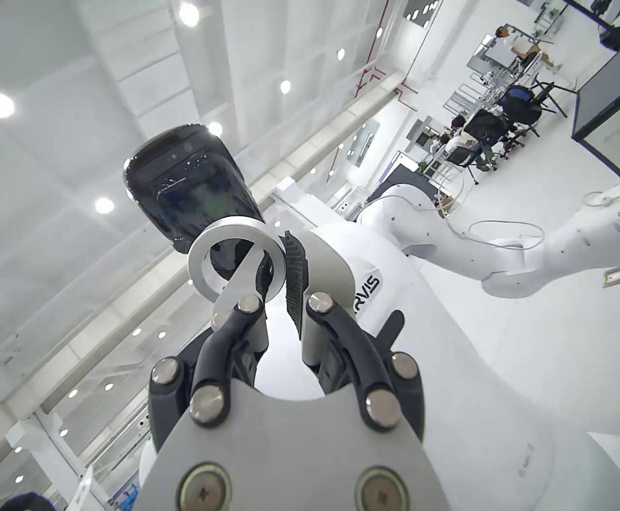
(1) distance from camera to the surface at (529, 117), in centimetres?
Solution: About 239.8 centimetres.
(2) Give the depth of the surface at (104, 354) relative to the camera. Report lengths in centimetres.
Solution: Approximately 414.7 centimetres.
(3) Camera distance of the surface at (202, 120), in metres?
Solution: Around 3.642 metres.
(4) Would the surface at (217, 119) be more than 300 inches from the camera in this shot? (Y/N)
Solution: N
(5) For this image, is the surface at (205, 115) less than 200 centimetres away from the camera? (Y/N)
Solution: N
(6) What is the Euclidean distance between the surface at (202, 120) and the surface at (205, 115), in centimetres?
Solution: Best guess: 8.4 centimetres.
